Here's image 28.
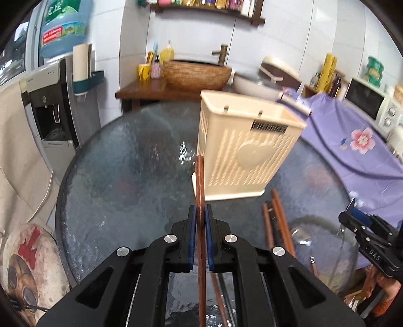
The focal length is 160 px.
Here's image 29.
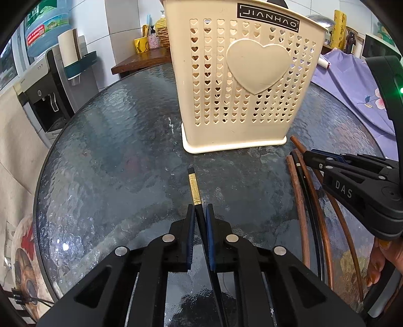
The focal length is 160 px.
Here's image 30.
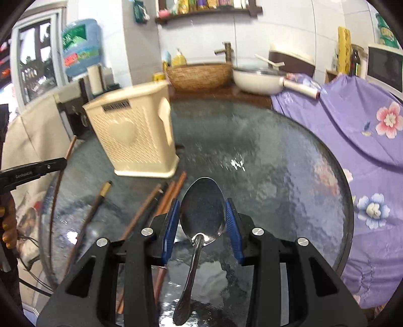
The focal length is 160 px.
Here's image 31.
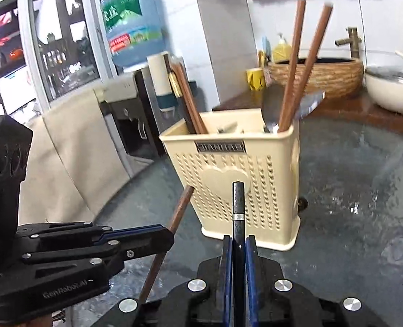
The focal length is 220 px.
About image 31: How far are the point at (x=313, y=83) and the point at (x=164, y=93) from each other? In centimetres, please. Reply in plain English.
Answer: Straight line: 55.3 cm.
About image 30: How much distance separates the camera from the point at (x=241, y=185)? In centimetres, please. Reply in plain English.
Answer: Roughly 25.0 cm from the viewpoint.
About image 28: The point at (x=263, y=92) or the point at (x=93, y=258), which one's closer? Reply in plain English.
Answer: the point at (x=93, y=258)
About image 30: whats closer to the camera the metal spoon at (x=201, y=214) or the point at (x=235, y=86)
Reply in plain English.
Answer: The metal spoon at (x=201, y=214) is closest.
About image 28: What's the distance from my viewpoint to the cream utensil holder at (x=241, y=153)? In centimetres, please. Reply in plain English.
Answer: Depth: 19.1 cm.
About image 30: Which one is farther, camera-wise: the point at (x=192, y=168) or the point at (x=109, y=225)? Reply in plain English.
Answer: The point at (x=192, y=168).
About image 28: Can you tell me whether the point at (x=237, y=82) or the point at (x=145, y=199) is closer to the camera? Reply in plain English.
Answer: The nearer one is the point at (x=145, y=199).
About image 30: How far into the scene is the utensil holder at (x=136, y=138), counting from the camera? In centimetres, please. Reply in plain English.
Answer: Roughly 22.9 cm.
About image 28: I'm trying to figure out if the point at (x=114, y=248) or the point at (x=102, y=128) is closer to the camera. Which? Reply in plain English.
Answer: The point at (x=114, y=248) is in front.
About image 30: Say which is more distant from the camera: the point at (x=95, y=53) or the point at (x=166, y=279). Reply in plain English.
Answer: The point at (x=95, y=53) is the more distant one.
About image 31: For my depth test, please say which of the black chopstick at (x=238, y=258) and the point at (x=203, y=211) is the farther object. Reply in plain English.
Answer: The more distant is the point at (x=203, y=211).
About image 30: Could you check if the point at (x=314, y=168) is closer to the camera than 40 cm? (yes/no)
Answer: yes
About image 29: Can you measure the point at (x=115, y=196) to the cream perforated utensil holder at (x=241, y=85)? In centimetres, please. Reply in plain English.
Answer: I get 15.9 cm.
